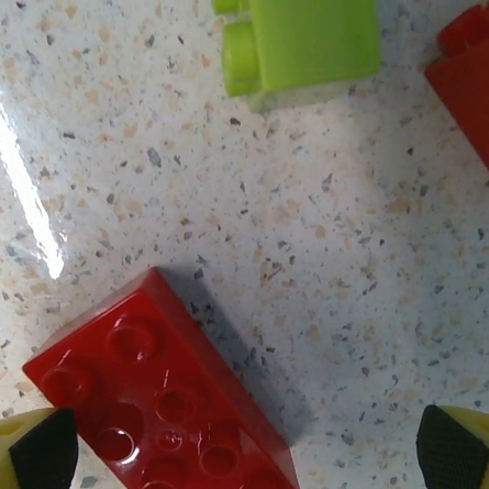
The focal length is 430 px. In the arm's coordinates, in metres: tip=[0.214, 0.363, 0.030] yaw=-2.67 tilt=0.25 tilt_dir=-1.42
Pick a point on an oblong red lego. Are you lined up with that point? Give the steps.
Oblong red lego: pixel (168, 412)
Where the gripper would land: (245, 421)
Error right in the image ≈ -0.017 m
Error up in the image ≈ 0.004 m
Image right, in the arm's axes = (cos(yaw), sin(yaw)) = (cos(-2.67), sin(-2.67)) = (-0.891, -0.454)
Image up, in the arm's axes = (-sin(yaw), cos(yaw)) = (0.454, -0.891)
Move = error right × image right + error up × image up = -0.017 × (-0.891, -0.454) + 0.004 × (0.454, -0.891) = (0.017, 0.004) m
Goal = tip + move = (0.214, 0.363) + (0.017, 0.004) = (0.231, 0.367) m
Length of the move = √(0.017² + 0.004²) = 0.017 m
Lined up (within 0.02 m)? 0.017 < 0.02, so yes
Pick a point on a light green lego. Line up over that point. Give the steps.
Light green lego: pixel (300, 44)
Where the gripper would land: (245, 421)
Error right in the image ≈ 0.007 m
Error up in the image ≈ 0.074 m
Image right, in the arm's axes = (cos(yaw), sin(yaw)) = (cos(-2.67), sin(-2.67)) = (-0.891, -0.454)
Image up, in the arm's axes = (-sin(yaw), cos(yaw)) = (0.454, -0.891)
Move = error right × image right + error up × image up = 0.007 × (-0.891, -0.454) + 0.074 × (0.454, -0.891) = (0.027, -0.069) m
Goal = tip + move = (0.214, 0.363) + (0.027, -0.069) = (0.241, 0.294) m
Length of the move = √(0.027² + (-0.069)²) = 0.074 m
Lined up before moving (within 0.02 m)? 0.074 ≥ 0.02, so no
